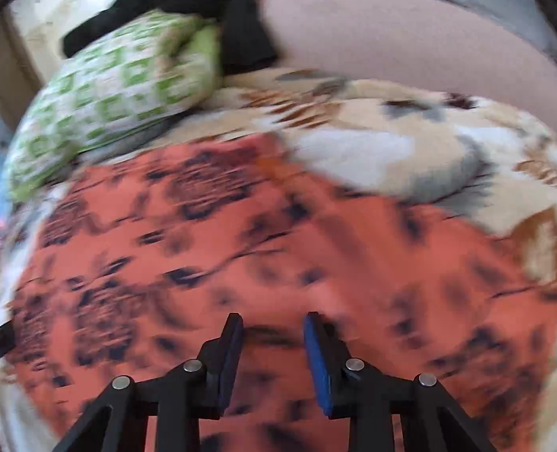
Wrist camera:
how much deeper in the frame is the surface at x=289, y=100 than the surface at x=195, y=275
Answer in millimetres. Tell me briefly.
The gap is 156 mm.
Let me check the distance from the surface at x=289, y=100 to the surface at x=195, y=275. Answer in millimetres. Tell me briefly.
Approximately 258 mm.
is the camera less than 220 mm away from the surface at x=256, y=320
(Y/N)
Y.
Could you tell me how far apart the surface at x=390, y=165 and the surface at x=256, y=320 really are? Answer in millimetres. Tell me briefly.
Straight line: 167 mm.
